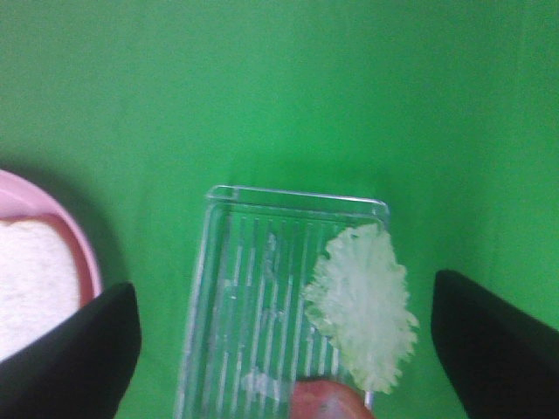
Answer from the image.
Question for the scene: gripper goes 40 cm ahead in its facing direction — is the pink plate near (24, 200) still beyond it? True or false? false
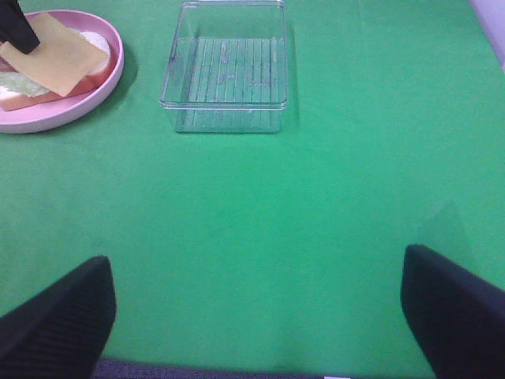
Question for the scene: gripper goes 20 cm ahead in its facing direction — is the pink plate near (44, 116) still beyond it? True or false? true
